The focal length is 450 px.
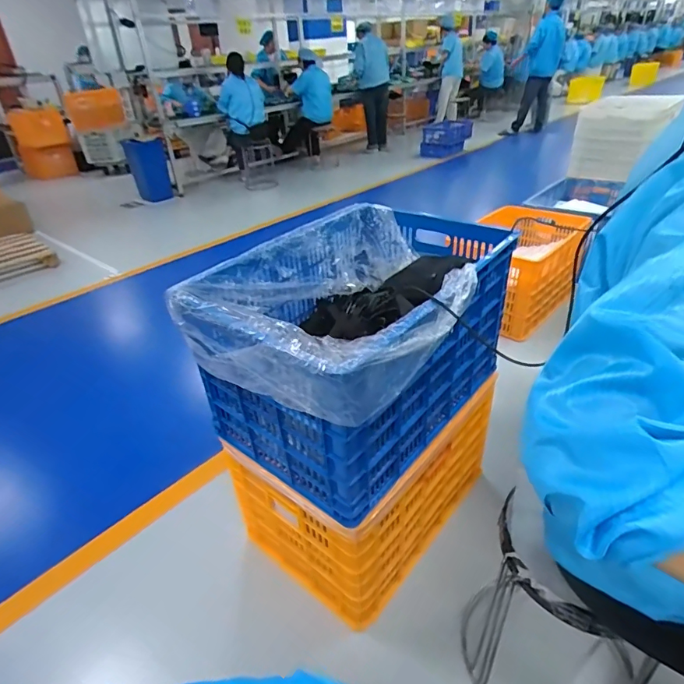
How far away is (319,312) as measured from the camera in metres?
1.234

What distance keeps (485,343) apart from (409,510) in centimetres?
44.8

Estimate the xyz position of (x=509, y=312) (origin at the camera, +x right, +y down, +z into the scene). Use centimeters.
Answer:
(74.4, -13.0, 201.9)

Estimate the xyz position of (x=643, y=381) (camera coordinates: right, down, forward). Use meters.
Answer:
(0.238, 0.031, 0.358)

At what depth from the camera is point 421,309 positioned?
0.783 meters

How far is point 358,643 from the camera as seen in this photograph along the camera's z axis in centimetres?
109.1

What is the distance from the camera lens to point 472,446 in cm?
128.4

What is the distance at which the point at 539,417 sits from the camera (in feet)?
1.333

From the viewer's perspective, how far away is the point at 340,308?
1.190 metres

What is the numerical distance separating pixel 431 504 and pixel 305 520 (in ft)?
1.215

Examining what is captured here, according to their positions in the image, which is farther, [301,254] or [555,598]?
[301,254]

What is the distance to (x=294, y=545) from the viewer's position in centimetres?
115.5

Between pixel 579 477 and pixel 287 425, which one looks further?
pixel 287 425

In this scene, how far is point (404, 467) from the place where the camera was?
996 mm

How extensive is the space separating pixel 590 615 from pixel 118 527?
121.6 centimetres

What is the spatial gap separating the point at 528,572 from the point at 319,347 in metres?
0.500

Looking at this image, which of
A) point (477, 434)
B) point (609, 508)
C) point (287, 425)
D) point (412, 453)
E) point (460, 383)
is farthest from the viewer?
point (477, 434)

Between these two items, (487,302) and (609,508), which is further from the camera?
(487,302)

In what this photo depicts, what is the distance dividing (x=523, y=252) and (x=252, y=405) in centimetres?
185.3

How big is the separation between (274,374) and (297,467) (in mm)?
272

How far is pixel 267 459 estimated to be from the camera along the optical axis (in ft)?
3.356

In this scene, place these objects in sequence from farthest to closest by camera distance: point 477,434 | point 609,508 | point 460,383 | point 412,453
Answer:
point 477,434
point 460,383
point 412,453
point 609,508

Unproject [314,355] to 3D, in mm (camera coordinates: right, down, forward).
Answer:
(-42, 21, 692)
